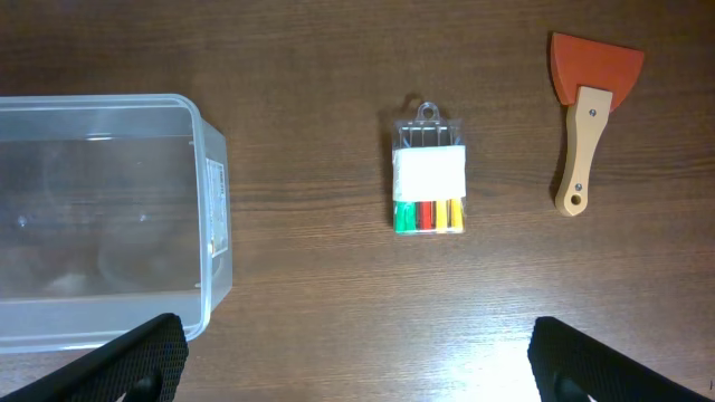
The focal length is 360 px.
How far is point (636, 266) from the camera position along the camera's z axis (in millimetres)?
380

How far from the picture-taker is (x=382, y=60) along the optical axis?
0.373 metres

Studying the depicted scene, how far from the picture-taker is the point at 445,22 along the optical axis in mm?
376

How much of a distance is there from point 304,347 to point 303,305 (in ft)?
0.143

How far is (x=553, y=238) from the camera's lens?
1.237 feet

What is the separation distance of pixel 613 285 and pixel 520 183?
0.147 metres

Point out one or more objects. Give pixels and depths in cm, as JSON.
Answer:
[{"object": "marker pack", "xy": [428, 178], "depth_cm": 34.1}]

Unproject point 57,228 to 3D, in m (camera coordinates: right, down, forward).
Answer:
(-0.299, 0.029, 0.362)

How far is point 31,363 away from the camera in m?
0.360

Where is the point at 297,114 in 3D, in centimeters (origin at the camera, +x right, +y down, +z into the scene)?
(-5.8, -8.7, 37.0)

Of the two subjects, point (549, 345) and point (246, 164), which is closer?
point (549, 345)

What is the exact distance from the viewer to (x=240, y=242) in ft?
1.205

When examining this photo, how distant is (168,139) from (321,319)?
0.789ft

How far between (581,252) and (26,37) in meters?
0.610

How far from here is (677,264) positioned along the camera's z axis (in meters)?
0.381

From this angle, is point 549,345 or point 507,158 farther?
point 507,158

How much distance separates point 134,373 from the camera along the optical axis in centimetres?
7.5
